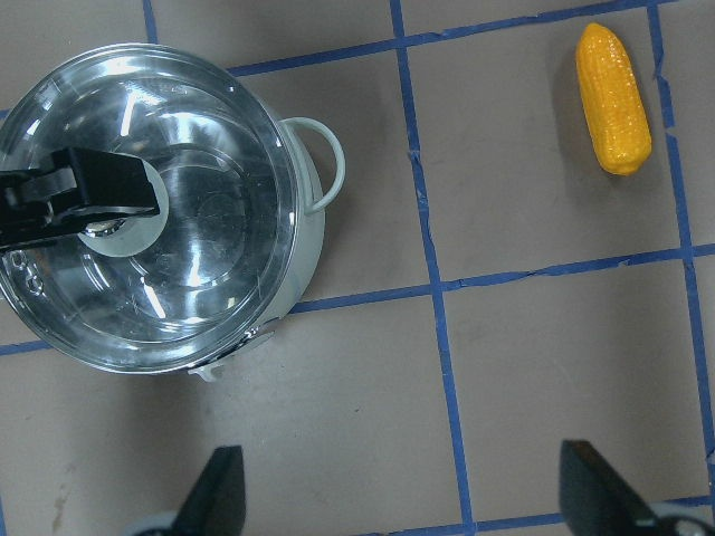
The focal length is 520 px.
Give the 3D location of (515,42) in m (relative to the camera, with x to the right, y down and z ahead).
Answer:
(0.143, -0.210, 0.488)

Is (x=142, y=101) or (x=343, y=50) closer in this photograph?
(x=142, y=101)

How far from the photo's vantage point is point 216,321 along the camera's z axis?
40.3 cm

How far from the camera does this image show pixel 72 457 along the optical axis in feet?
1.747

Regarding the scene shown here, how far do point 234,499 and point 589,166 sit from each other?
1.499 ft

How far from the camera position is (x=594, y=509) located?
12.4 cm

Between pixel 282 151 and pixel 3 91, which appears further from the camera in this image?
pixel 3 91

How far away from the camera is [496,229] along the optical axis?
0.496m

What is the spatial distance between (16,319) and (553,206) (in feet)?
1.819

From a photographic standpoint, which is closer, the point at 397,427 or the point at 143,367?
the point at 143,367

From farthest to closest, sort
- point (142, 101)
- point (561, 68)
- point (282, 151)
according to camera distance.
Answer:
1. point (561, 68)
2. point (142, 101)
3. point (282, 151)

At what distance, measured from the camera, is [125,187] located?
0.312 meters

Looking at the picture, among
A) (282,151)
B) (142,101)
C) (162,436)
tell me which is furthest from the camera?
(162,436)

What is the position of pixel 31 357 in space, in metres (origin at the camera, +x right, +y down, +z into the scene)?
(-0.345, 0.097, 0.533)

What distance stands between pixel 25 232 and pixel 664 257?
509 millimetres

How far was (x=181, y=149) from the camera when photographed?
0.473 meters

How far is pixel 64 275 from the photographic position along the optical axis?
41.8cm

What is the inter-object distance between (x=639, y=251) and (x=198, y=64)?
1.378 feet

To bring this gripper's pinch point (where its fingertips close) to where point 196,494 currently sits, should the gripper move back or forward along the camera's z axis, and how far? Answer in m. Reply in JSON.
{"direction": "back", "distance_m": 0.040}

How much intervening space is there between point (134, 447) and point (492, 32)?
543 mm

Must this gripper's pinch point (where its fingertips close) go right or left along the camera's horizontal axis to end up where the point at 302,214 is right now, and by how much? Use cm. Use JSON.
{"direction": "left", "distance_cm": 5.8}

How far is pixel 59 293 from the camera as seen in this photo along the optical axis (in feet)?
1.339

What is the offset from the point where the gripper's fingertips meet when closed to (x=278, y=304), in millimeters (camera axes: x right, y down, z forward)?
(-81, -28, 262)

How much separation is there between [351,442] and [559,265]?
266 millimetres

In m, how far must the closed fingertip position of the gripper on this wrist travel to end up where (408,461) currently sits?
0.376

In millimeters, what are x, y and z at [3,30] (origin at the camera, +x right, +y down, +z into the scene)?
(-369, -240, 523)

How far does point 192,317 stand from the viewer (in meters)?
0.459
